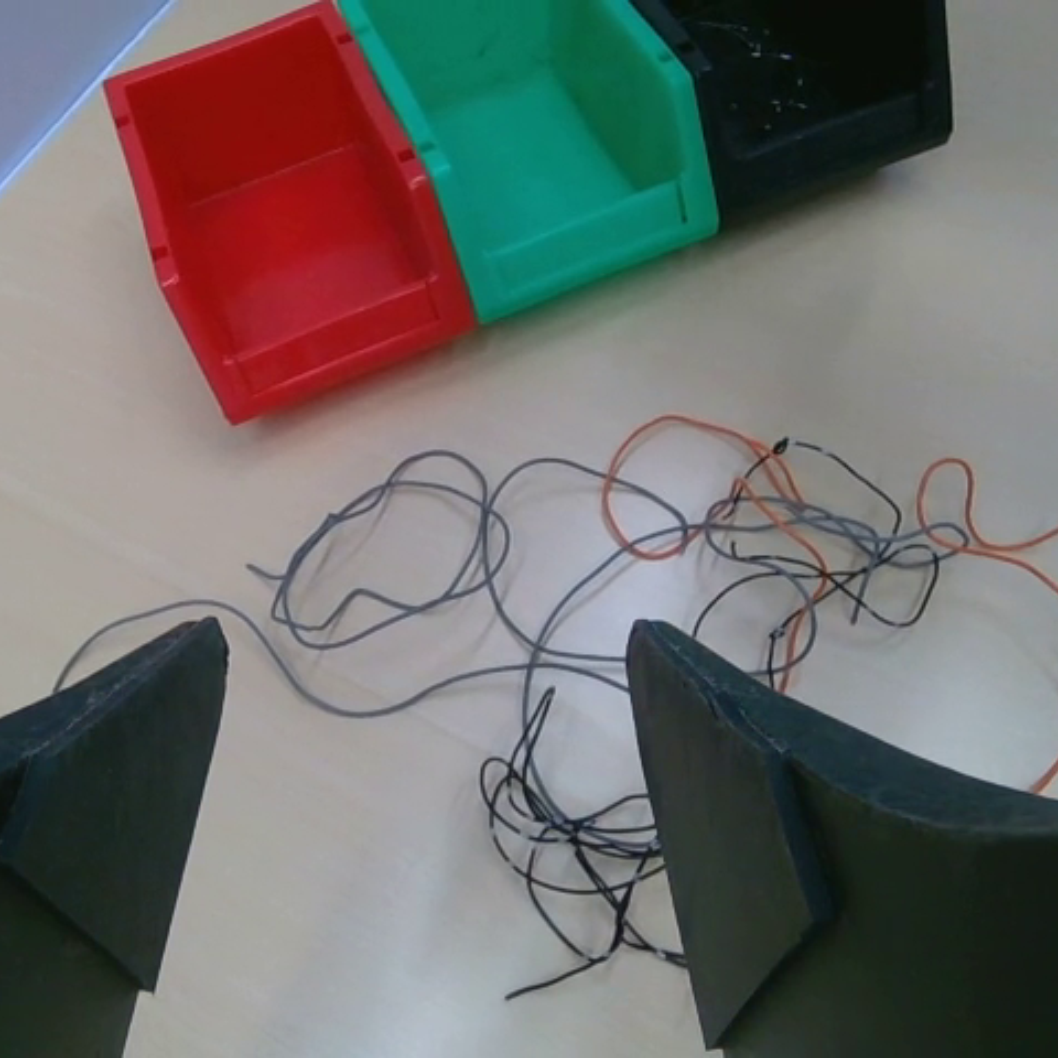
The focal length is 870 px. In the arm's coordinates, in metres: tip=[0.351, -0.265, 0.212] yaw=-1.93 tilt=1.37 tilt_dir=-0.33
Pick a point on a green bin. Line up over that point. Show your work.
Green bin: pixel (547, 111)
Where the gripper would land: (522, 824)
Offset right in the image ≈ 0.033 m
Offset up in the image ≈ 0.372 m
Image right, in the arm's axes = (cos(yaw), sin(yaw)) = (cos(-1.93), sin(-1.93)) = (-0.352, -0.936)
Image up, in the arm's axes = (-sin(yaw), cos(yaw)) = (0.936, -0.352)
Move = offset right · image right + offset up · image up = 0.033 · (-0.352, -0.936) + 0.372 · (0.936, -0.352) = (0.337, -0.162) m
New position = tip + move = (0.351, -0.265) + (0.337, -0.162) = (0.688, -0.427) m
Distance to move = √(0.337² + (-0.162)²) = 0.374 m
Already lined up (within 0.02 m)? 0.374 ≥ 0.02, so no
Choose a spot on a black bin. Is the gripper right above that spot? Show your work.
Black bin: pixel (821, 93)
Where the gripper would land: (522, 824)
Offset right in the image ≈ 0.176 m
Offset up in the image ≈ 0.361 m
Image right, in the arm's axes = (cos(yaw), sin(yaw)) = (cos(-1.93), sin(-1.93)) = (-0.352, -0.936)
Image up, in the arm's axes = (-sin(yaw), cos(yaw)) = (0.936, -0.352)
Move = offset right · image right + offset up · image up = 0.176 · (-0.352, -0.936) + 0.361 · (0.936, -0.352) = (0.276, -0.292) m
New position = tip + move = (0.351, -0.265) + (0.276, -0.292) = (0.627, -0.557) m
Distance to move = √(0.276² + (-0.292)²) = 0.402 m
Lined up (within 0.02 m)? 0.402 ≥ 0.02, so no
